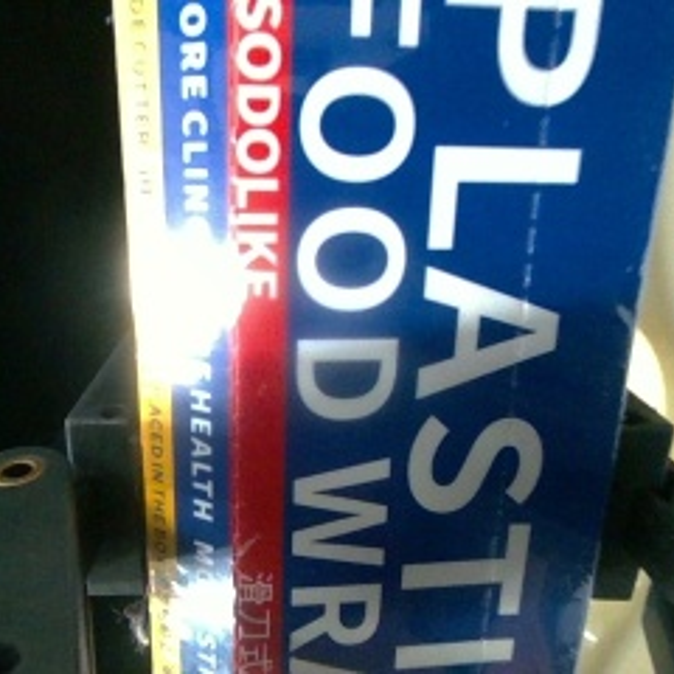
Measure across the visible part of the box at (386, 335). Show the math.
Real span ~ 5.4 cm
Endpoints: (139, 335), (630, 335)
Span in the image = 630 - 139 = 491 px
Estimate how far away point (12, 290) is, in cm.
81.5
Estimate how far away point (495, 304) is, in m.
0.065
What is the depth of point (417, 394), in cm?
6.8
